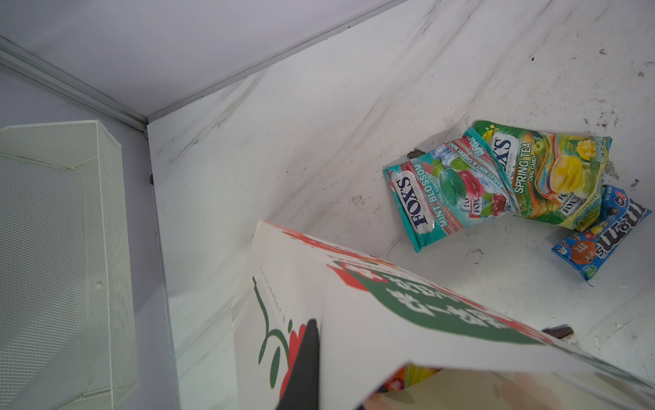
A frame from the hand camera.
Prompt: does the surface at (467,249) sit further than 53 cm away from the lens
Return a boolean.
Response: False

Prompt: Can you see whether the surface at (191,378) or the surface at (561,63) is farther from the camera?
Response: The surface at (191,378)

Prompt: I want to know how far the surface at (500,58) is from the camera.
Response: About 38.1 cm

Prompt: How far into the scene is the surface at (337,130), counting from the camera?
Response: About 42.7 cm

